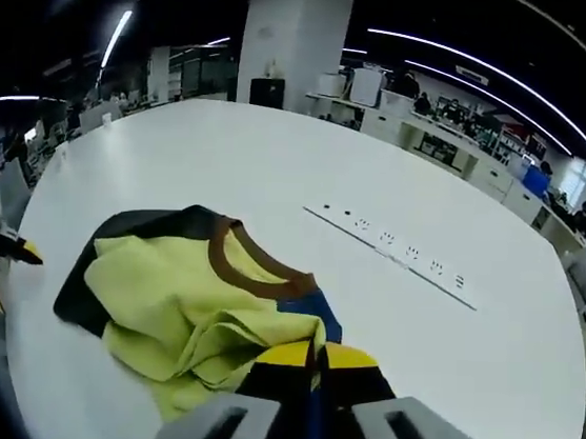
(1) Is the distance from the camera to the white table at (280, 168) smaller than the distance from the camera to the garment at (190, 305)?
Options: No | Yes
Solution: No
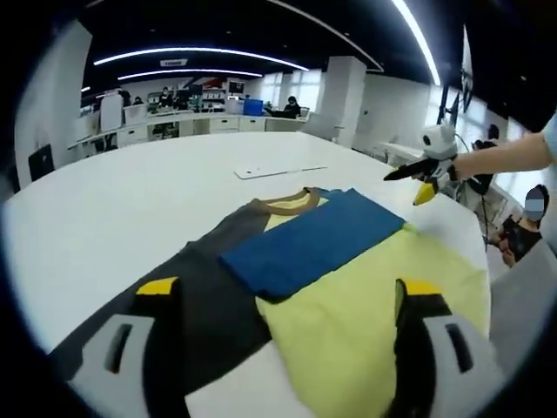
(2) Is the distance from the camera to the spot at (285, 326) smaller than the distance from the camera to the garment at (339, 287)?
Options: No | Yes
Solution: Yes
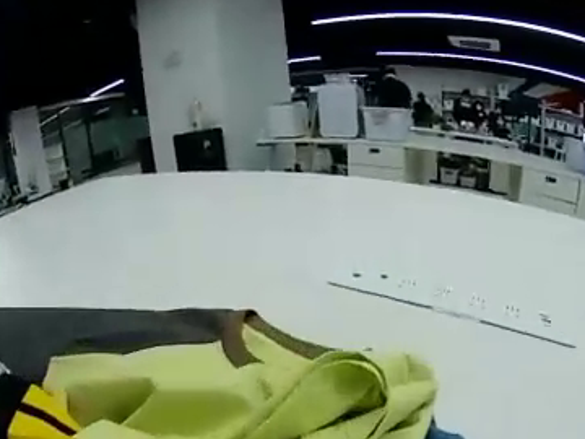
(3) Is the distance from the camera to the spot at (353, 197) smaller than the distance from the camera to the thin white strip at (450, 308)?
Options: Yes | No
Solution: No
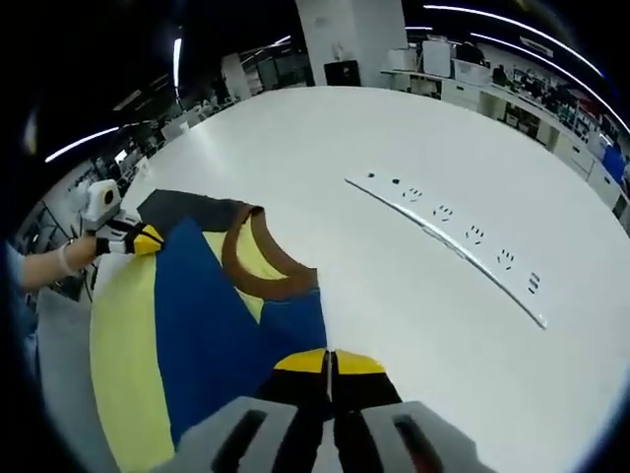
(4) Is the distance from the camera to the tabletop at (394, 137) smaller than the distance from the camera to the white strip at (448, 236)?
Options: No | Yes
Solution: No
